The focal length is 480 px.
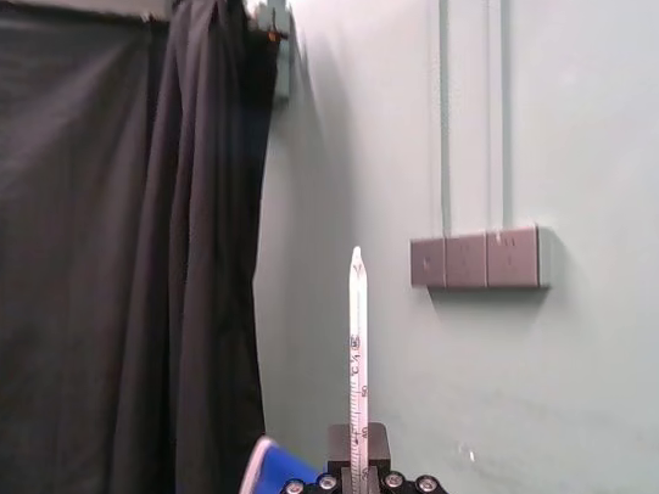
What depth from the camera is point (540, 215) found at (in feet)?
2.36

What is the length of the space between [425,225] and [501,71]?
0.29m

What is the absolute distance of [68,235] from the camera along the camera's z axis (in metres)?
1.17

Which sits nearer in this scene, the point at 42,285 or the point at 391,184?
the point at 391,184

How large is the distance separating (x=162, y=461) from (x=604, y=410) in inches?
35.64

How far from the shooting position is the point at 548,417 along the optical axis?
68.8 centimetres

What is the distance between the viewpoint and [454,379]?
0.84m

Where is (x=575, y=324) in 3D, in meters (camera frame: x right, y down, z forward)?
(0.344, 0.109, 0.665)

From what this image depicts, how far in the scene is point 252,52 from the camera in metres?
1.31

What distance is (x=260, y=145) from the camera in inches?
49.36

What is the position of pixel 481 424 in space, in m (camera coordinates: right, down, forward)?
(0.252, 0.294, 0.782)

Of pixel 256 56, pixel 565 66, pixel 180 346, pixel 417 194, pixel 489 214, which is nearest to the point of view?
pixel 565 66

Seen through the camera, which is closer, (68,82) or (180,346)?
(180,346)

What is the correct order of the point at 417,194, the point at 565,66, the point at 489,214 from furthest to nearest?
the point at 417,194 → the point at 489,214 → the point at 565,66

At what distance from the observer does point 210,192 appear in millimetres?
1047

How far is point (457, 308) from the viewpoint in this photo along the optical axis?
0.84 m

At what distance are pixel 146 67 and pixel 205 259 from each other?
1.893 feet

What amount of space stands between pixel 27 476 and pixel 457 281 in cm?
107.3

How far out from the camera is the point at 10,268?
112.9 centimetres

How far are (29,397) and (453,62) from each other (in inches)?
46.57

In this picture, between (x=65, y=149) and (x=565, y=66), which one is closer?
(x=565, y=66)

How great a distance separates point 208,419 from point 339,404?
31.4 centimetres

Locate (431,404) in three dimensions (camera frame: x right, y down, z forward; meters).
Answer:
(0.190, 0.293, 0.879)
